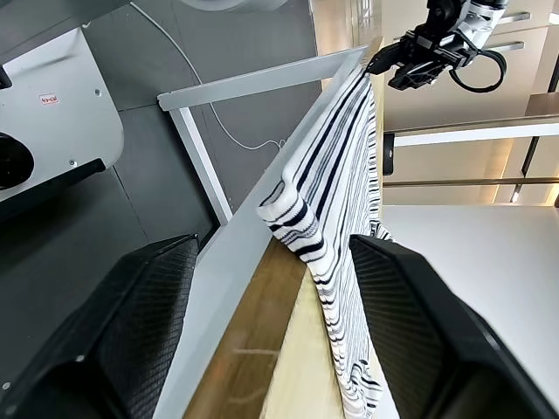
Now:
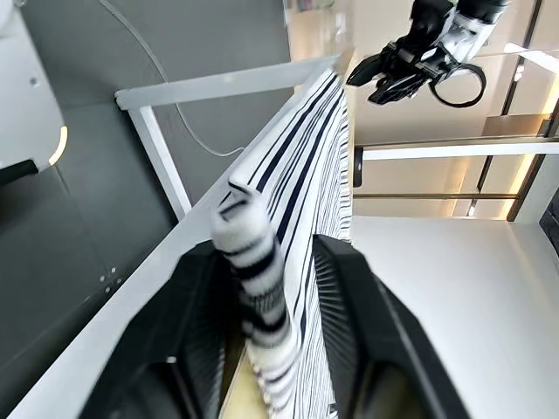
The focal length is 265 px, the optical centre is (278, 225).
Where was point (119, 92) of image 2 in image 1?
[161, 96]
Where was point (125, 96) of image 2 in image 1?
[166, 98]
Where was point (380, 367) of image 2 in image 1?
on the gripper
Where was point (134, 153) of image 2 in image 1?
[176, 151]
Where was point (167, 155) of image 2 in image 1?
[204, 152]
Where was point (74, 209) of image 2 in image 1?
[129, 202]
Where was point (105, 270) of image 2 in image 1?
hidden
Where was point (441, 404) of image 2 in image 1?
on the gripper
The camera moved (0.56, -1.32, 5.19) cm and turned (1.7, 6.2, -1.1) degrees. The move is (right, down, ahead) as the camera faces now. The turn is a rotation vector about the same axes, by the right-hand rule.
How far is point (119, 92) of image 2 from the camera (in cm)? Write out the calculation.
In image 1: (161, 96)
Lens distortion: small
With the camera's turn undone = (161, 96) rotated by (-1.7, -6.2, 1.1) degrees = (130, 96)
Parallax in x = 130 − 119 = 11 px
Pixels from centre = 130 − 278 = -148 px
Depth = (focal length × move right − pixels from centre × move ahead) ÷ parallax = (265 × 0.56 − (-148) × 5.19) ÷ 11 = (148.4 − (-768.12)) ÷ 11 = 916.52 ÷ 11 = 83.3 cm
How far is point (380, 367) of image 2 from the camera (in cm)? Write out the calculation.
In image 1: it moves with the camera, so can't triangulate
Depth by eye ≈ 5.2 cm
